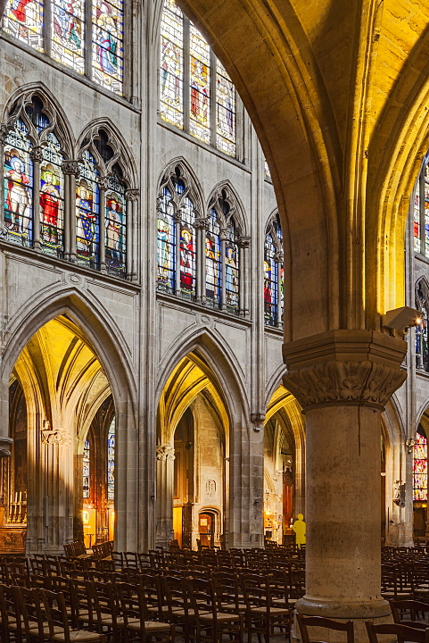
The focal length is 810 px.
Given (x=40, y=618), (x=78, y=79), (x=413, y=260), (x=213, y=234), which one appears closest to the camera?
(x=40, y=618)

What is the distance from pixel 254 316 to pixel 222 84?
7.96 m

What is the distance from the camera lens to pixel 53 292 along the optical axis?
2105 centimetres

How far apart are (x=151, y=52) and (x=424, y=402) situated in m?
18.0

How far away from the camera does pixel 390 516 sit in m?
31.0

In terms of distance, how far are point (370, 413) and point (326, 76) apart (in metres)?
3.63

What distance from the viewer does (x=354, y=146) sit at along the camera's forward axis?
8.75 m

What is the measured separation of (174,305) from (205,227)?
3144mm

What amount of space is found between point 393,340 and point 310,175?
199 centimetres

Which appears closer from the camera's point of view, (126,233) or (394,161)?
(394,161)

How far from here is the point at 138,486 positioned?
22.1m

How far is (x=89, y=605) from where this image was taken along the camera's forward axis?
932 cm

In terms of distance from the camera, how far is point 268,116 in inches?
353

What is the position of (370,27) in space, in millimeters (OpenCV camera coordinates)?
(1606, -3020, 8486)

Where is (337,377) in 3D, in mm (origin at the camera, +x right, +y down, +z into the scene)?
(1260, 572, 8294)

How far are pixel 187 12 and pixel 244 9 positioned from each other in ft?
2.28

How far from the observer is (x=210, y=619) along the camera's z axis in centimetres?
922

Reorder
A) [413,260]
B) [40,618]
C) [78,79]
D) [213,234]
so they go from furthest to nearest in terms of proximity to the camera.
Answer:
1. [413,260]
2. [213,234]
3. [78,79]
4. [40,618]

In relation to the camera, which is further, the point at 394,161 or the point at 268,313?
the point at 268,313

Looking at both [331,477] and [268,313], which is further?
[268,313]

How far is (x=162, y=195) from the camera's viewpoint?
25.1 meters

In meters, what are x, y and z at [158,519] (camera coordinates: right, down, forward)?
(-2.16, 7.61, 30.95)

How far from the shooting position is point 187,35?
26.8 metres
